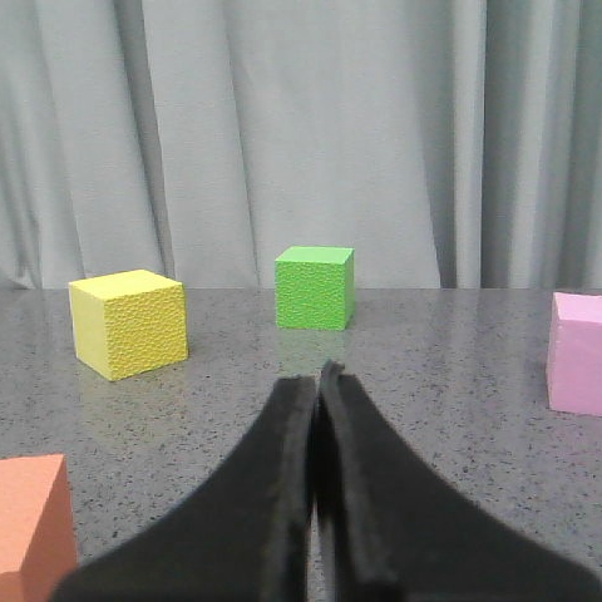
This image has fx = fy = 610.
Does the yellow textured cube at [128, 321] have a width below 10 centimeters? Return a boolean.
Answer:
True
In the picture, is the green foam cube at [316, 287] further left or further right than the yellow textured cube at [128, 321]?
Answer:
Right.
